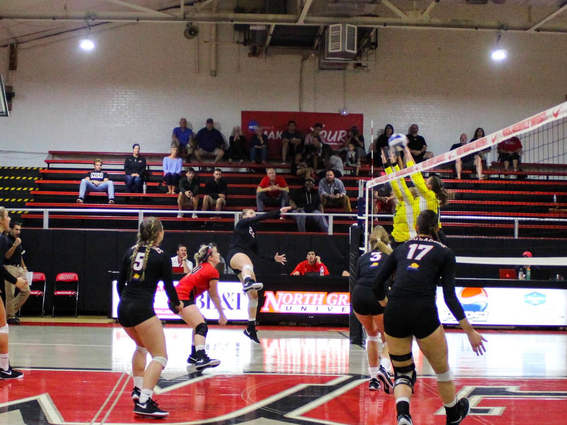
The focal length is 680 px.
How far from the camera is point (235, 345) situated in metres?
10.6

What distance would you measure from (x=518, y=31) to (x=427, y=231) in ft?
50.4

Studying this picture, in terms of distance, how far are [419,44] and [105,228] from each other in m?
12.3

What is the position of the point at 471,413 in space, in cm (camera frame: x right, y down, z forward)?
(171, 183, 607)

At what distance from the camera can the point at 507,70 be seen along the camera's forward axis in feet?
75.4

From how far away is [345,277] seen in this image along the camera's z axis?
13774mm

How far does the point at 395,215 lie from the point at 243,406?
3702mm

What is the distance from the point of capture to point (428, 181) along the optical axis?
730cm

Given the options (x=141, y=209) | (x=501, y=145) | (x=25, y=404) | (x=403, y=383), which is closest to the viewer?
(x=403, y=383)

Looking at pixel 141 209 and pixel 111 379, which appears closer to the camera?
pixel 111 379

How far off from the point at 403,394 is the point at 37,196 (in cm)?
1614

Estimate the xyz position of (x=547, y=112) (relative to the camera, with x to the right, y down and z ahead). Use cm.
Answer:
(234, -88, 594)

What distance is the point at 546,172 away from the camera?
20220 millimetres

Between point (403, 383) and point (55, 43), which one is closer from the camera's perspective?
point (403, 383)

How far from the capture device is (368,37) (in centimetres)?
2069

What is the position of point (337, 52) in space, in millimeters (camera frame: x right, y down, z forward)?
(1510, -4480, 19090)

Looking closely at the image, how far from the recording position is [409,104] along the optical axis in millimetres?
22802

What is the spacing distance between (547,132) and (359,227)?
14.5 metres

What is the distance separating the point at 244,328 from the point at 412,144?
10.1 meters

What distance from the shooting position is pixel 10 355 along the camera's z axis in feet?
29.8

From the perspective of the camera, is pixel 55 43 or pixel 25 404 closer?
pixel 25 404

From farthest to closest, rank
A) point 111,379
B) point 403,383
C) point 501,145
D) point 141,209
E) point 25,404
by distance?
point 501,145 > point 141,209 > point 111,379 > point 25,404 > point 403,383

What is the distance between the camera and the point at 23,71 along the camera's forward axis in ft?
72.3
